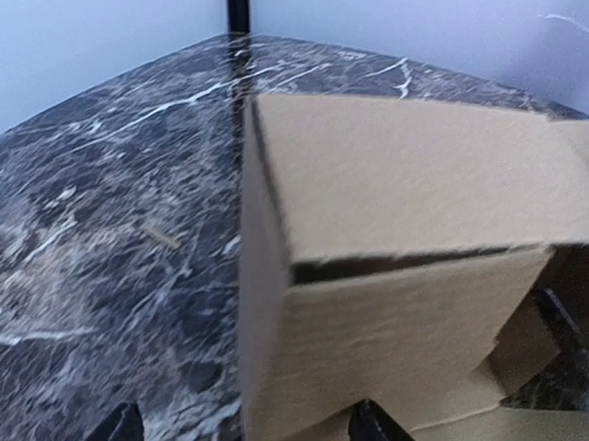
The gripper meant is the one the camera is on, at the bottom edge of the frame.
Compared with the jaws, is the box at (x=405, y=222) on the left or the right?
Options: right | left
right
